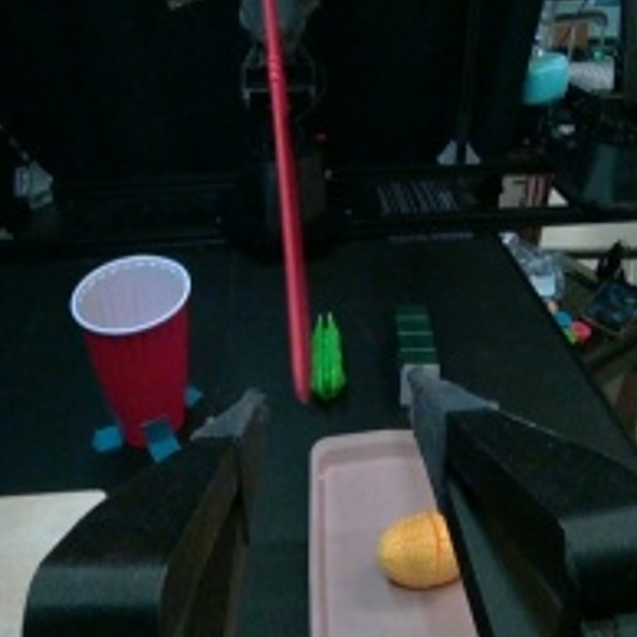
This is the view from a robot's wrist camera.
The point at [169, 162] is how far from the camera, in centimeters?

Roughly 106.7 centimeters from the viewpoint.

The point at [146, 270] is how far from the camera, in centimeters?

Roughly 55.1 centimeters from the viewpoint.

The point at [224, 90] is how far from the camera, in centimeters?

Roughly 101.5 centimeters from the viewpoint.

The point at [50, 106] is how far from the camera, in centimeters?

Roughly 99.2 centimeters from the viewpoint.

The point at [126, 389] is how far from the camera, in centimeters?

Roughly 50.3 centimeters from the viewpoint.

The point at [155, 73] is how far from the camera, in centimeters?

Roughly 99.1 centimeters from the viewpoint.

